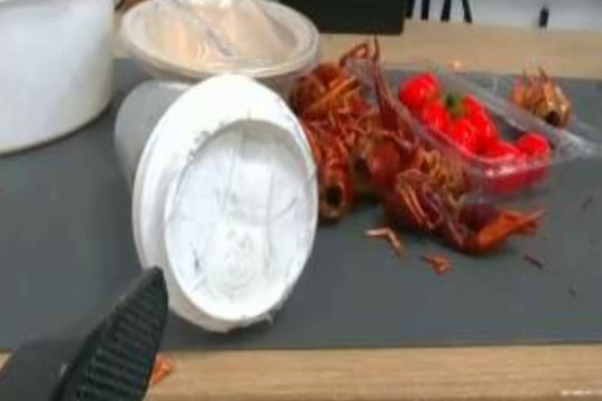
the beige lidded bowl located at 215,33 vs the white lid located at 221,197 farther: beige lidded bowl
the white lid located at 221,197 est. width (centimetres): 8.9
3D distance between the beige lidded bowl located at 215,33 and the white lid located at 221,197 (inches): 9.2
